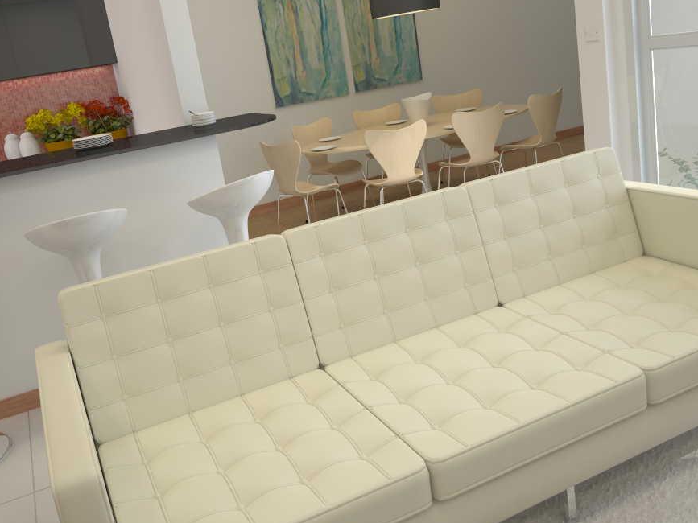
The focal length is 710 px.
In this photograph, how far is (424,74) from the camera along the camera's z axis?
25.4ft

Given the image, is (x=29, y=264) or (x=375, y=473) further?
(x=29, y=264)

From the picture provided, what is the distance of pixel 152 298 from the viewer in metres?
2.36

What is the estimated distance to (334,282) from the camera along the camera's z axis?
2600 mm

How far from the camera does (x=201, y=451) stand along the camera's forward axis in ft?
7.03

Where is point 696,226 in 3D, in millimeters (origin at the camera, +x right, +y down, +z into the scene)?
(1383, -141, 2867)

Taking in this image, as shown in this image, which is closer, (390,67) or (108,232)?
(108,232)

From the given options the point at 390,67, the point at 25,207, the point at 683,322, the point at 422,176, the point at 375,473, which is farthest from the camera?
the point at 390,67

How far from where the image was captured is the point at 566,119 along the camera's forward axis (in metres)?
8.73

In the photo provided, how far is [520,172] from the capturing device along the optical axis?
9.63ft

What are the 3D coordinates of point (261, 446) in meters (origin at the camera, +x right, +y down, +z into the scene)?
(-0.26, 0.55, 2.14)

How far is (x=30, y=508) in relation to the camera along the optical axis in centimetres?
279

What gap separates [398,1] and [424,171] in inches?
59.6

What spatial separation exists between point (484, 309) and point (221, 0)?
4981 mm

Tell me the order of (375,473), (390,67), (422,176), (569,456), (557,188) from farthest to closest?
(390,67) → (422,176) → (557,188) → (569,456) → (375,473)

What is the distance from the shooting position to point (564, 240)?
2990 millimetres

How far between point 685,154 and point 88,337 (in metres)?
3.95

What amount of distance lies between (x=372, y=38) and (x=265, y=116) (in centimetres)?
373

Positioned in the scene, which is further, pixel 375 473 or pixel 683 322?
pixel 683 322

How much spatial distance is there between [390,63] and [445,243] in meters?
5.17

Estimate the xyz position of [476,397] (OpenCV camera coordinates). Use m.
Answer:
(0.39, 0.42, 2.23)

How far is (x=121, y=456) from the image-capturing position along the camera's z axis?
86.0 inches

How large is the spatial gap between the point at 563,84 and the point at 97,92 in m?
5.43
